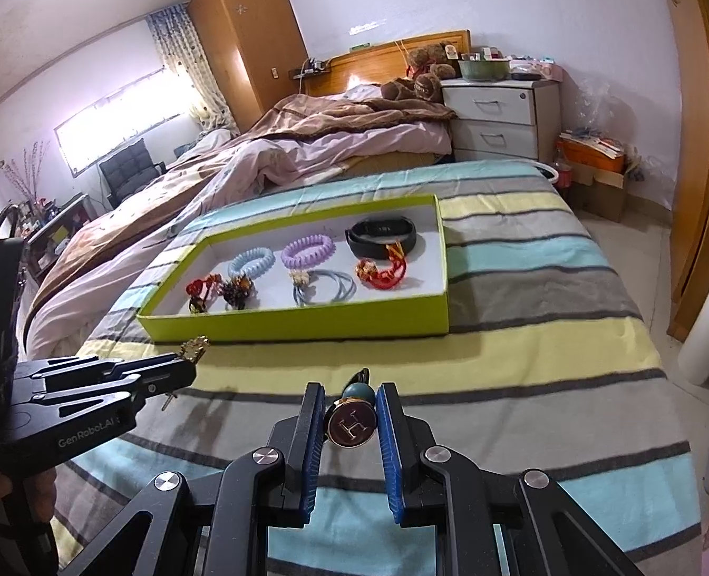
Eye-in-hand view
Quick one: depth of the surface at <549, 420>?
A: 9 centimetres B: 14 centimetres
B
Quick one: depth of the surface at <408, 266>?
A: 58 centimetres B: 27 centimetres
B
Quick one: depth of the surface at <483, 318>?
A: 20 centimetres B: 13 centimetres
A
